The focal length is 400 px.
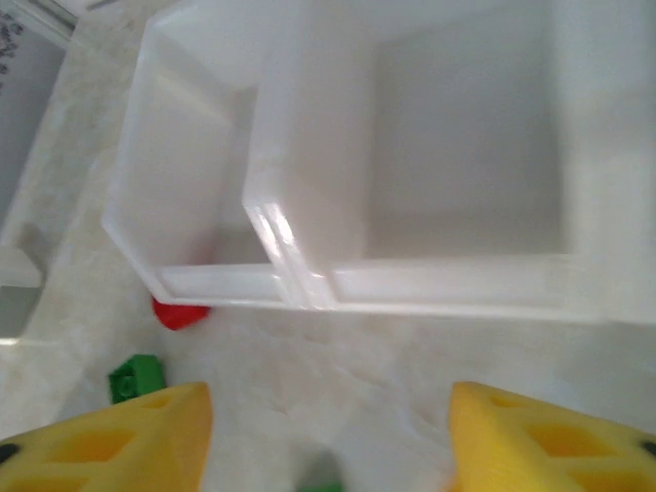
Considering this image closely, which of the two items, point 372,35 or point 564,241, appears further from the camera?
point 372,35

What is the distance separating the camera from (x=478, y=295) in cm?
15.5

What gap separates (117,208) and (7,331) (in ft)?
0.94

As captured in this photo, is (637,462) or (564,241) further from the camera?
(564,241)

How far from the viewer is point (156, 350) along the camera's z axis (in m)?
0.30

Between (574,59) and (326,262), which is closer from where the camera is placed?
(574,59)

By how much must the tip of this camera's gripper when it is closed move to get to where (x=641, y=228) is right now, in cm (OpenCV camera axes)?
(8.8, -4.2, 2.0)

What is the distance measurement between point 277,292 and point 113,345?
201 millimetres

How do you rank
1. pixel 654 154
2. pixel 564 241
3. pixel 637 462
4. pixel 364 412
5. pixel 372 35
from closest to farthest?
pixel 637 462 → pixel 654 154 → pixel 564 241 → pixel 364 412 → pixel 372 35

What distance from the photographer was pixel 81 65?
0.50m

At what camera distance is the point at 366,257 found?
0.22 metres

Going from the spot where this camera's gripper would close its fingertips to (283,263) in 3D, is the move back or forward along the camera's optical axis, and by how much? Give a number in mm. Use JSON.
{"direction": "forward", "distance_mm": 92}

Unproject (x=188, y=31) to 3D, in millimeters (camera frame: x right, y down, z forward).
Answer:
(-88, -138, 252)

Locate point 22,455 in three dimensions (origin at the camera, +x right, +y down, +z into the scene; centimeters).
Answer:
(-4.7, 3.1, 6.1)

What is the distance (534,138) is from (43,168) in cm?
53.0

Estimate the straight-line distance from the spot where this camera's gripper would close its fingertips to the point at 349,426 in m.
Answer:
0.13

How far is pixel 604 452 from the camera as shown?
0.06 m

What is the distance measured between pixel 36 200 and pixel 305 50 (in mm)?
443

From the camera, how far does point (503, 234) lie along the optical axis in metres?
0.19

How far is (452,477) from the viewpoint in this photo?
0.584 ft

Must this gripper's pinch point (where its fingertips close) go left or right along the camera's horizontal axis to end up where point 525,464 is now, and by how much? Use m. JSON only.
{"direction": "right", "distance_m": 0.029}

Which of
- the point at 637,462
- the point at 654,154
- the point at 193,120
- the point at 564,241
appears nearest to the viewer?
the point at 637,462

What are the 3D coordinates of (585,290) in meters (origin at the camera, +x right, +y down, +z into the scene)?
(0.086, 0.013, 0.133)

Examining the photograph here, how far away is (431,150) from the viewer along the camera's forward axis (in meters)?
0.22

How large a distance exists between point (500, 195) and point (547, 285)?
0.07m

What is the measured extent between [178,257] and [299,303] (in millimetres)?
104

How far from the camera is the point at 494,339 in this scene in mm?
183
